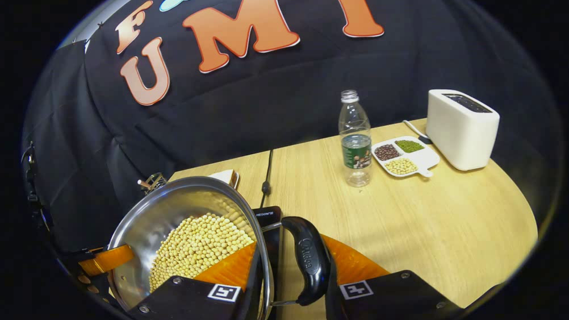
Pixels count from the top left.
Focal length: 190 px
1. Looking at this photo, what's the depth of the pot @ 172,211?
around 9.2 inches
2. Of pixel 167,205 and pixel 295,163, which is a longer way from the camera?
pixel 295,163
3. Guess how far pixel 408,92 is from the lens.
around 21.1 inches
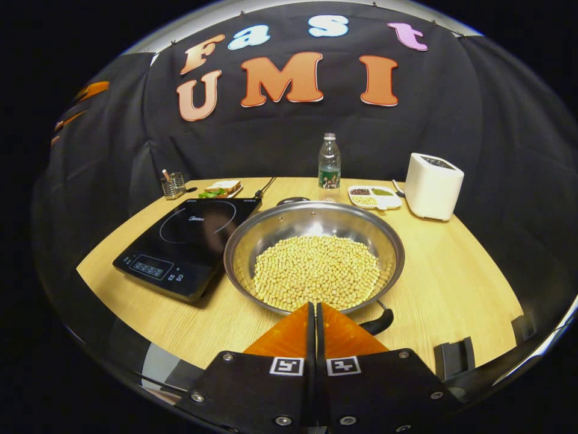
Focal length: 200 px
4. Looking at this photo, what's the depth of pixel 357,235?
around 13.1 inches
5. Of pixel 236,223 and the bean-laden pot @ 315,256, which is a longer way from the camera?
pixel 236,223
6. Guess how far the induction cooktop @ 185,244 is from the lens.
around 12.0 inches
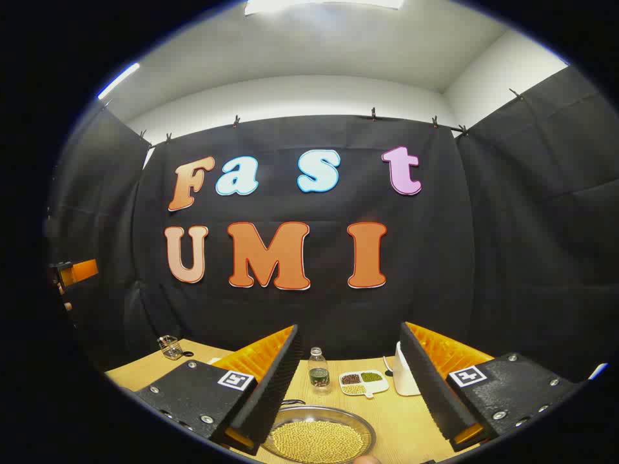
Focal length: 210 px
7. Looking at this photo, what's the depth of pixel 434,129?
around 35.6 inches
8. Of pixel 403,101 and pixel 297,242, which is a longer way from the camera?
pixel 403,101
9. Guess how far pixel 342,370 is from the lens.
around 23.3 inches
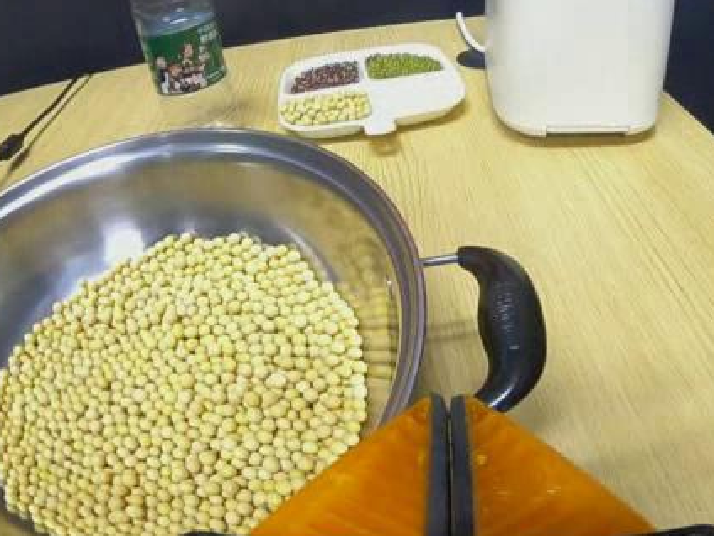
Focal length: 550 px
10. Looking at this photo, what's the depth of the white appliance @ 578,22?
around 10.9 inches
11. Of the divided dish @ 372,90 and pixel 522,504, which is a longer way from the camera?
the divided dish @ 372,90
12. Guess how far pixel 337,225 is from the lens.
around 10.2 inches
